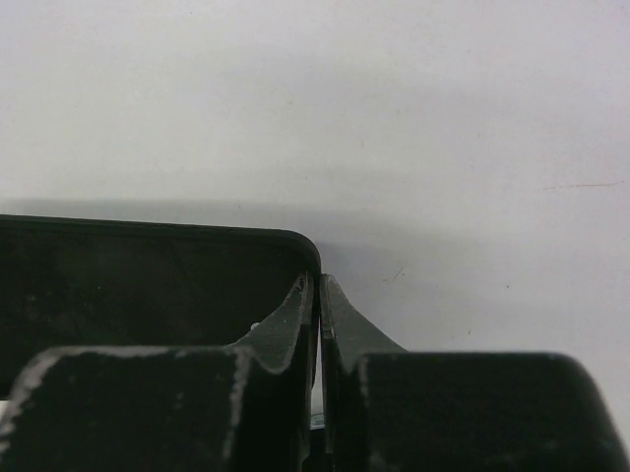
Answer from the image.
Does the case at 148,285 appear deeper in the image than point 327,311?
Yes
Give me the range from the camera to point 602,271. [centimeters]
24.4 centimeters
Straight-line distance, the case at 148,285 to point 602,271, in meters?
0.268 meters
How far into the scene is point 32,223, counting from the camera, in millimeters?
164 millimeters
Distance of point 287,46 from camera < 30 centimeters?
Yes
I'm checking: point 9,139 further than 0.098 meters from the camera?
Yes
